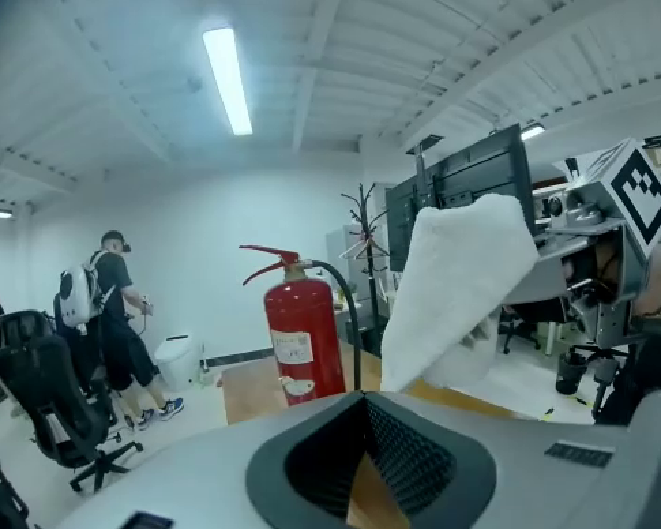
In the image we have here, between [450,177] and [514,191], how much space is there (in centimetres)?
39.8

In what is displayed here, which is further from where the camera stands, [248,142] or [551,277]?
[248,142]

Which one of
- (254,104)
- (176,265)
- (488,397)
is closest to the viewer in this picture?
(488,397)

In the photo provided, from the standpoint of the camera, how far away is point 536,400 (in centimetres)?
86.7

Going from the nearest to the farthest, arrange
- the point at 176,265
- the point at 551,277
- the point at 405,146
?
the point at 551,277 → the point at 176,265 → the point at 405,146

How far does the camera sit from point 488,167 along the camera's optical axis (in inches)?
29.75

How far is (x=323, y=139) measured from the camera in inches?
112.66

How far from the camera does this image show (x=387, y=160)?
9.471 feet

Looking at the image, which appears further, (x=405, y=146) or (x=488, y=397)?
(x=405, y=146)

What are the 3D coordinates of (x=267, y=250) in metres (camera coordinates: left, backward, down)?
(0.116, -0.380, -0.027)

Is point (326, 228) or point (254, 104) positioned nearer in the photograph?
point (254, 104)

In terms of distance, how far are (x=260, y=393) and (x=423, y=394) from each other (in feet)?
1.83

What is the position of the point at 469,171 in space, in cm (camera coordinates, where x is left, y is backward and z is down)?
(-69.0, -86.7, -49.9)

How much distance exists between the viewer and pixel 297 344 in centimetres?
33.2

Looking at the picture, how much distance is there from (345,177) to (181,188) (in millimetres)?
2220

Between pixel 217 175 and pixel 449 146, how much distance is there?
11.945 feet

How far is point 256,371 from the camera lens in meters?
0.82

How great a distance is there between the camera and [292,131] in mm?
2605

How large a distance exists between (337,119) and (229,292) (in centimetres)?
260.3

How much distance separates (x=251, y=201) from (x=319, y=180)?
0.95 meters

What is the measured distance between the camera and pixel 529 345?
151.3 centimetres

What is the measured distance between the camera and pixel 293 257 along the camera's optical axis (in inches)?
14.81

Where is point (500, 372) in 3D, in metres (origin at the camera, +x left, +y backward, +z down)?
(-1.512, -1.311, 0.969)
